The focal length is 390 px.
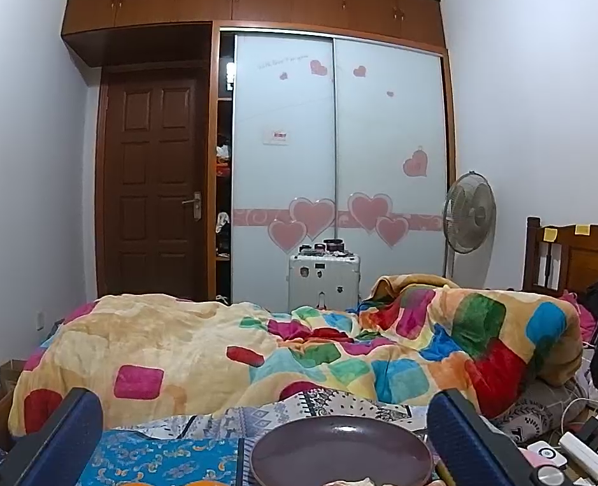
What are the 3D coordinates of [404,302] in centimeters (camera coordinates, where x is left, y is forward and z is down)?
(-32.4, 116.4, 17.8)

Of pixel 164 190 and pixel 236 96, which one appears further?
pixel 164 190

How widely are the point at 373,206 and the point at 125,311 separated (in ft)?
5.794

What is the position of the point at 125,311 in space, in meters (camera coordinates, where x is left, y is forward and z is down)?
(0.409, 0.849, 0.158)

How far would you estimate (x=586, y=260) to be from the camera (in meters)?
1.302

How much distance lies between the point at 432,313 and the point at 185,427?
699mm

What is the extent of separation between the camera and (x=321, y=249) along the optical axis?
6.856 ft

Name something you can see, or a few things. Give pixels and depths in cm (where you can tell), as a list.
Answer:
- brown panelled door [153, 186]: 270.0 cm
- standing fan [469, 213]: 189.4 cm
- empty purple plate [341, 457]: 38.8 cm
- colourful quilt [264, 359]

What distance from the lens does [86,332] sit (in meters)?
0.760

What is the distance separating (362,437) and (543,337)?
1.652 ft

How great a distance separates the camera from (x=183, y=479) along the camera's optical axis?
0.340 metres

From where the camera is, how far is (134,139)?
266.0cm

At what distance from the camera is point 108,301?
0.909 meters

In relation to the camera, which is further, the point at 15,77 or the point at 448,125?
the point at 448,125

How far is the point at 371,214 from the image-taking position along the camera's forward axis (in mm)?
2350

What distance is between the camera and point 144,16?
2.018 meters

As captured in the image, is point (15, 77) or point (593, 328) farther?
point (15, 77)

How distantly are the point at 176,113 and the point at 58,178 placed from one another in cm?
99.2
